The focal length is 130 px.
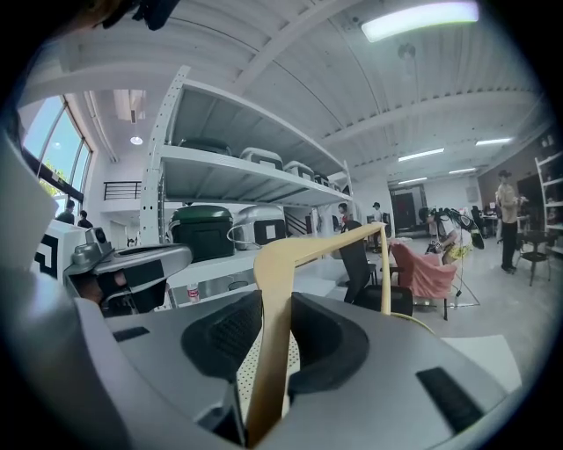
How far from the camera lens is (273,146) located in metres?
1.02

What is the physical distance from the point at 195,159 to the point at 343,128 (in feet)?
8.85

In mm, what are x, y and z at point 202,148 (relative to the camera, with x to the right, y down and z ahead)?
(-396, -411, 572)

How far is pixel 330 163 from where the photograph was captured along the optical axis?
55.65 inches

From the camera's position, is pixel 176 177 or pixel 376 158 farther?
pixel 376 158

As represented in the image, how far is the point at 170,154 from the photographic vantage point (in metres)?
0.34

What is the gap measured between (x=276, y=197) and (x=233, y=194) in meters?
0.41

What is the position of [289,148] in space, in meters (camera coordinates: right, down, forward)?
(0.092, -0.697, 1.063)

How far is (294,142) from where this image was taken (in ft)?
3.25

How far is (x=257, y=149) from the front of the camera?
0.78 meters

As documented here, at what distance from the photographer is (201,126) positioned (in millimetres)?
655

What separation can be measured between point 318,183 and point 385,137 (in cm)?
256.7

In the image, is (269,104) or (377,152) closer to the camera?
(269,104)

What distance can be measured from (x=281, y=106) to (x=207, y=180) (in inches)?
69.38

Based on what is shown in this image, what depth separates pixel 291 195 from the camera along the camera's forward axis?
114.6cm

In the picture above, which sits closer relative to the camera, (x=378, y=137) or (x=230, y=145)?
(x=230, y=145)

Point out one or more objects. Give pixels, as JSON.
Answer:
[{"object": "hanger", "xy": [276, 308]}]

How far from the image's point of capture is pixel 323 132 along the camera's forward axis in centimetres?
212.3
